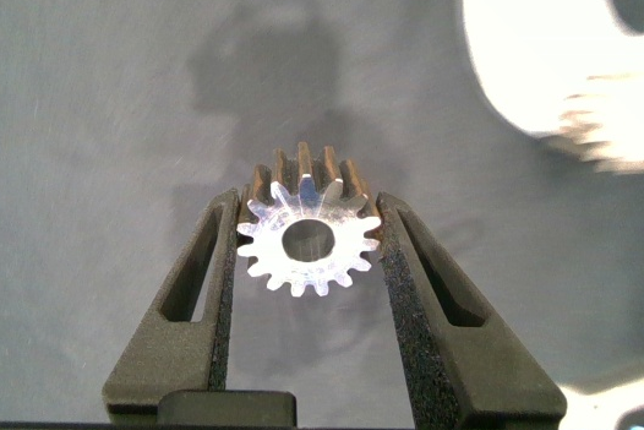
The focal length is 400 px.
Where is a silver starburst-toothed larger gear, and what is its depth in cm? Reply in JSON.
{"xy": [312, 224], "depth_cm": 11.4}
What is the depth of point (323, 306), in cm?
21.3
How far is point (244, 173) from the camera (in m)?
0.18
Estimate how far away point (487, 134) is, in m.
0.18
